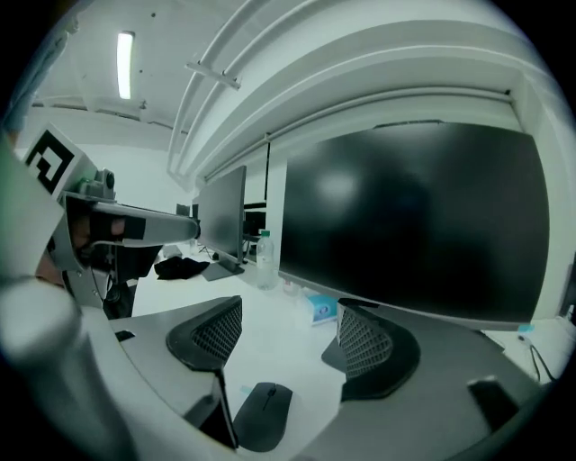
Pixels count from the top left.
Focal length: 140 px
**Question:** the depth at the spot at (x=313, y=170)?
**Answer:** Its depth is about 265 mm.

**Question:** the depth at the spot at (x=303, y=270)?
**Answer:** Its depth is about 278 mm.

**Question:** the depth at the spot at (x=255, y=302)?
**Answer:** Its depth is about 389 mm.

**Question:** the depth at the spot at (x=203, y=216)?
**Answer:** Its depth is about 658 mm.

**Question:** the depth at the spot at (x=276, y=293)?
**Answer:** Its depth is about 443 mm.

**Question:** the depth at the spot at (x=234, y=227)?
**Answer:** Its depth is about 420 mm.

